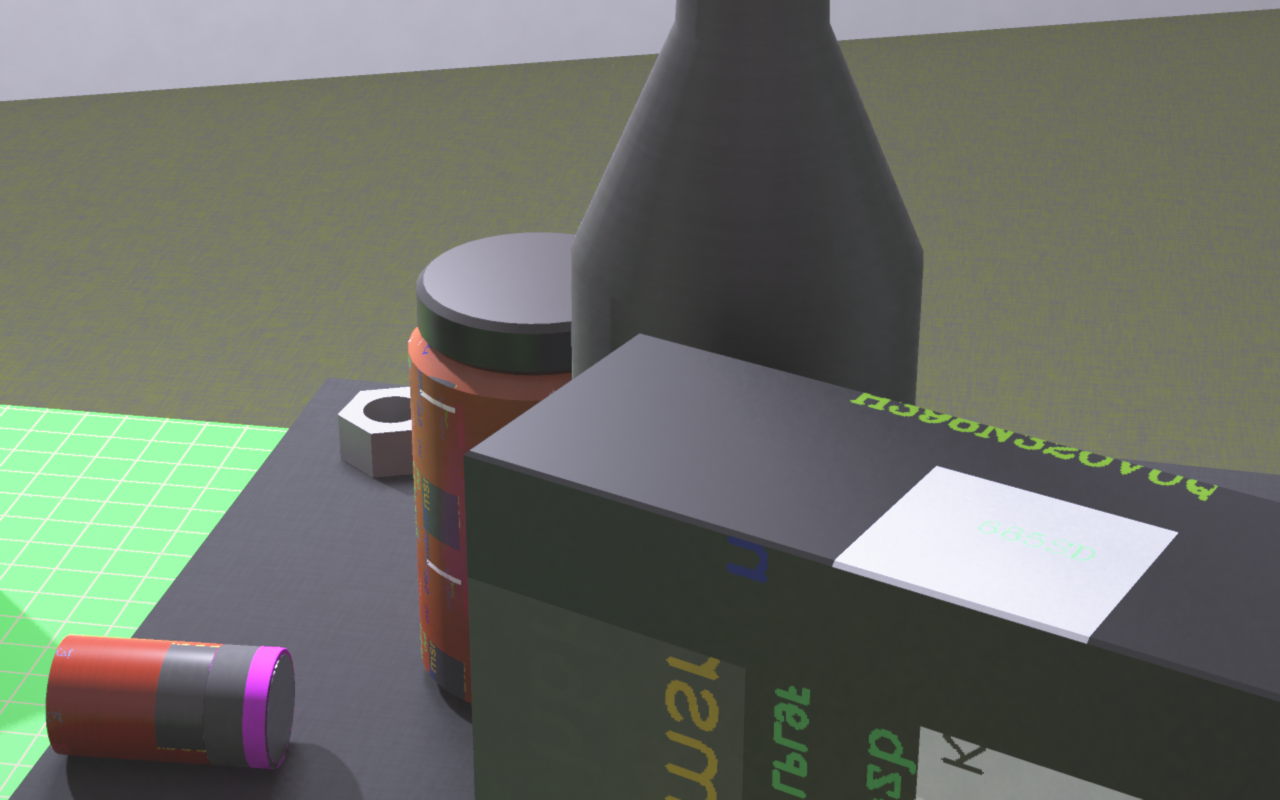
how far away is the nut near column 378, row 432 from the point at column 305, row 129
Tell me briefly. Just about 116.7 inches.
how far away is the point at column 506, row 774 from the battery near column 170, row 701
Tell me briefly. Just about 9.1 inches.
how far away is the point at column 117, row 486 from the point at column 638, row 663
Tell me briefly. Just about 17.1 inches.
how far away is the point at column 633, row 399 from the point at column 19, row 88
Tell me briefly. Just about 139.7 inches.
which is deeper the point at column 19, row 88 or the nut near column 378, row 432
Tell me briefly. The point at column 19, row 88, it's more distant.
